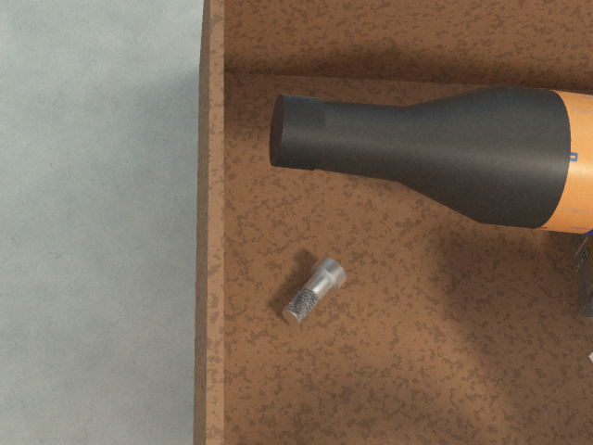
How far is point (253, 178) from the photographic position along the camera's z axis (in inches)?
20.90

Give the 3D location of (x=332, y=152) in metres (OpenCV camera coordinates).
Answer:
(0.014, -0.028, 0.443)

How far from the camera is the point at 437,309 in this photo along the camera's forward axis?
1.654 ft

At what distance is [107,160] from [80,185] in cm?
1.9

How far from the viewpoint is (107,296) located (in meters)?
0.491

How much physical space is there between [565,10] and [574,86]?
0.200ft

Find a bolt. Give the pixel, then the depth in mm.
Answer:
(315,289), 488 mm

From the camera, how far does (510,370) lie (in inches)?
19.36

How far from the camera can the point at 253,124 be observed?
0.548m

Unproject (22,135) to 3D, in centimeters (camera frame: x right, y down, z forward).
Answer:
(-13.3, -4.2, 53.2)

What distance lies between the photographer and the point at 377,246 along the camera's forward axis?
1.701 ft

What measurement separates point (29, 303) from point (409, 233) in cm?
17.9

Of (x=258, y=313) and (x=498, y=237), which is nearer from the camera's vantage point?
(x=258, y=313)

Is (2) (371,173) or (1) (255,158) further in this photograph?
(1) (255,158)

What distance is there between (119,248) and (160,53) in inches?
4.71

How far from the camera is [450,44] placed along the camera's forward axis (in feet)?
1.812

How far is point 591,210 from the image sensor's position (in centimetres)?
45.5

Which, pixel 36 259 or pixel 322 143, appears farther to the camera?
pixel 36 259
